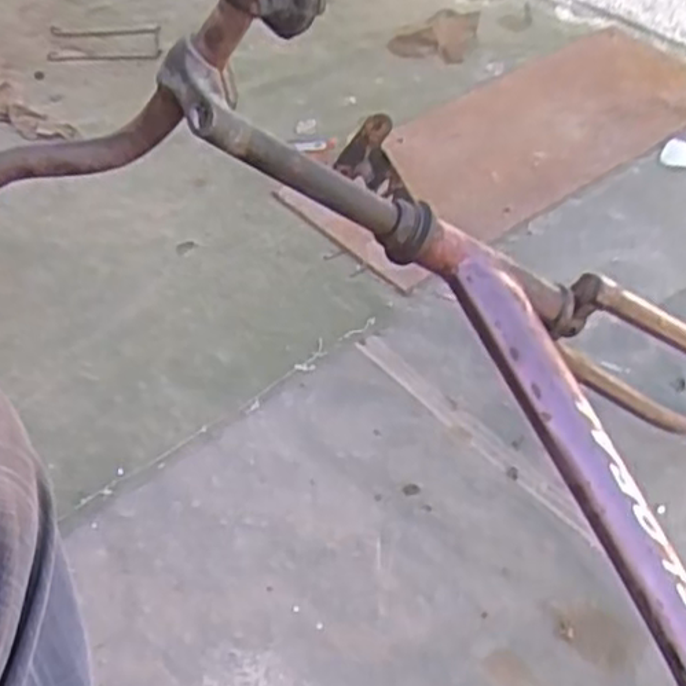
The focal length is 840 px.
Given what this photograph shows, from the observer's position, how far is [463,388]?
0.918 meters

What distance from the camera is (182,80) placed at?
50.1cm

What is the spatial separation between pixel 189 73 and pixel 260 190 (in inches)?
25.03

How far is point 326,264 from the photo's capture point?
41.19 inches

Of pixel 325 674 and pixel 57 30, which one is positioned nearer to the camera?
pixel 325 674

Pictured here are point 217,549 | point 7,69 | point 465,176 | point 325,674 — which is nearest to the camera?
point 325,674

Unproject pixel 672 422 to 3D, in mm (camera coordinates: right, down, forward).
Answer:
(296, 75, 779)

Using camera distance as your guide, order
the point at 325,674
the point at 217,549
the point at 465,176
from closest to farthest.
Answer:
the point at 325,674
the point at 217,549
the point at 465,176

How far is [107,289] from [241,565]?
1.338ft

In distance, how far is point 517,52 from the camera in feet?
4.285

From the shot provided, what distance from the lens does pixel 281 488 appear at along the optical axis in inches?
32.94

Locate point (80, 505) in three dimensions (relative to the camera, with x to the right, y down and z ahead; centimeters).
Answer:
(-26.4, 16.3, 81.5)

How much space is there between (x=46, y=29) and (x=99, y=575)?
100.2cm

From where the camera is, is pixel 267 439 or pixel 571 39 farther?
pixel 571 39

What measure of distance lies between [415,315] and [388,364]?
0.076 m

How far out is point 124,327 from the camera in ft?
3.171

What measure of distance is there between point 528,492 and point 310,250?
414 millimetres

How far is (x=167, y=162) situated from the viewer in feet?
3.839

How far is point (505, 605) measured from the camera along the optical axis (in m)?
0.748

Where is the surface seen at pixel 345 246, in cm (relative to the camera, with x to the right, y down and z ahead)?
(0.1, -11.4, 105.7)

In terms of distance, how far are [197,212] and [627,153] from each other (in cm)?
55.9

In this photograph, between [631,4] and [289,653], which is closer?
[289,653]

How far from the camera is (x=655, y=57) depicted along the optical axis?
1.265 metres
